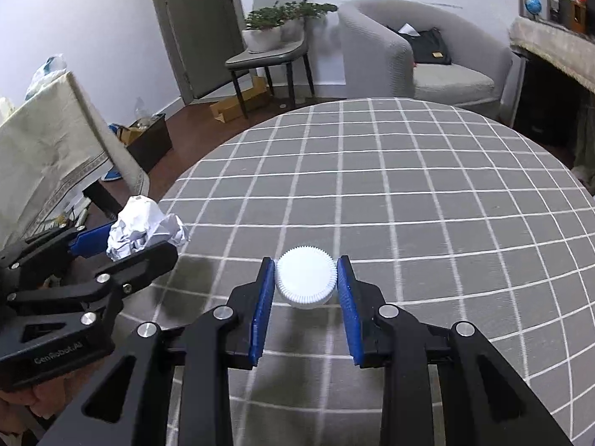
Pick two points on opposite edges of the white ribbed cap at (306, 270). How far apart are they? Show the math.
Physical size ≈ 3.1 cm
Edge pixels: (306, 246), (306, 309)
Size in pixels = 309 − 246 = 63 px
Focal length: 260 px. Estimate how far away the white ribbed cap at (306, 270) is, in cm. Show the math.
Distance from the camera = focal length × physical size / size in pixels = 260 × 3.1 / 63 = 12.8 cm
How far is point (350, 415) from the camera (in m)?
0.093
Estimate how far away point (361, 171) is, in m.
0.233
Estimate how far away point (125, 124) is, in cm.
158.6
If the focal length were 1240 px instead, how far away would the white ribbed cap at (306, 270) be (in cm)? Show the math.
Distance from the camera = focal length × physical size / size in pixels = 1240 × 3.1 / 63 = 61.0 cm
